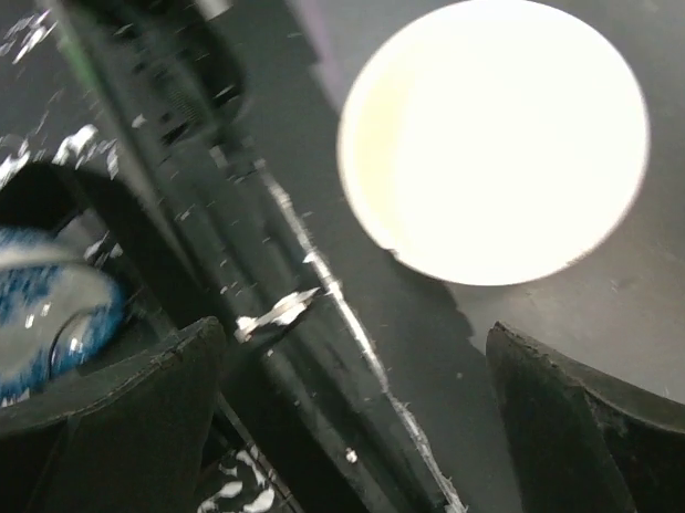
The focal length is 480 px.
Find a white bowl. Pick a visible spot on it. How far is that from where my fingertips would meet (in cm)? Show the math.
Where the fingertips would meet: at (354, 327), depth ≈ 14.9 cm
White bowl: at (493, 132), depth ≈ 20.0 cm
Ahead = object depth - fingertip depth = 20.0 - 14.9 = 5.1 cm
Right of the fingertips ≈ 5.7 cm
Down from the fingertips ≈ -7.6 cm
Straight-line distance = √(ahead² + right² + down²) = √(5.1² + 5.7² + (-7.6)²) = 10.8 cm
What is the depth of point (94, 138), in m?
0.314
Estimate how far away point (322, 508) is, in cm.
20.4
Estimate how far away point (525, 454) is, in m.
0.114
